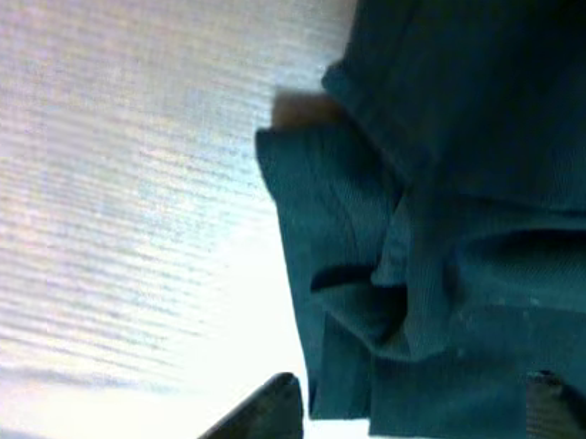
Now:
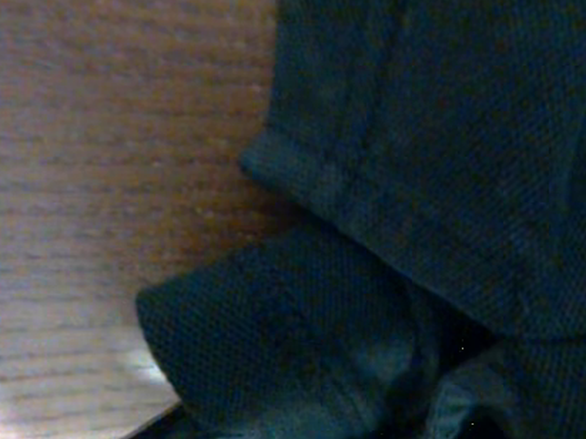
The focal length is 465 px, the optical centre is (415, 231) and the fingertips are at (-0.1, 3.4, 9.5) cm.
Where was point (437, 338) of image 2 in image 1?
[395, 197]
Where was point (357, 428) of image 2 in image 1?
[354, 254]
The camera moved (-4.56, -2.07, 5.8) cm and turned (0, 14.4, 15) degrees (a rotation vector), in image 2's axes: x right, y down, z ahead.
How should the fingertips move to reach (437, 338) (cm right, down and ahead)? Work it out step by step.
Match in image 1: (395, 197)
Lens distortion: small
Corrected for the turn = (395, 197) rotated by (0, -14.4, -15) degrees = (267, 218)
Disparity in x = 267 - 437 = -170 px
Pixels from centre = 267 - 415 = -148 px
Depth = (focal length · move right - pixels from centre · move ahead) / disparity = (465 · (-4.56) - (-148) · 5.8) / (-170) = (-2120.4 - (-858.4)) / (-170) = -1262 / (-170) = 7.4 cm
Right of the camera = (x - centre x) · depth / focal length = (437 - 415) · 7.4 / 465 = 0.4 cm
Down from the camera = (y - centre y) · depth / focal length = (338 - 231) · 7.4 / 465 = 1.7 cm
Offset = (right, down, depth) - fingertips = (0.4, 1.7, 7.4) - (-0.1, 3.4, 9.5) = (0.5, -1.7, -2.1) cm
Would the fingertips close on that exact spot? no
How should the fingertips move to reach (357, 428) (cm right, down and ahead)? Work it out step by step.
Match in image 1: (354, 254)
Lens distortion: small
Corrected for the turn = (354, 254) rotated by (0, -14.4, -15) degrees = (239, 287)
Disparity in y = 287 - 428 = -141 px
Pixels from centre = 287 - 231 = 56 px
Depth = (focal length · move down - pixels from centre · move ahead) / disparity = (465 · (-2.07) - 56 · 5.8) / (-141) = (-962.55 - 324.8) / (-141) = -1287.35 / (-141) = 9.1 cm
Right of the camera = (x - centre x) · depth / focal length = (357 - 415) · 9.1 / 465 = -1.1 cm
Down from the camera = (y - centre y) · depth / focal length = (428 - 231) · 9.1 / 465 = 3.9 cm
Offset = (right, down, depth) - fingertips = (-1.1, 3.9, 9.1) - (-0.1, 3.4, 9.5) = (-1.0, 0.5, -0.4) cm
Would the fingertips close on that exact spot? yes
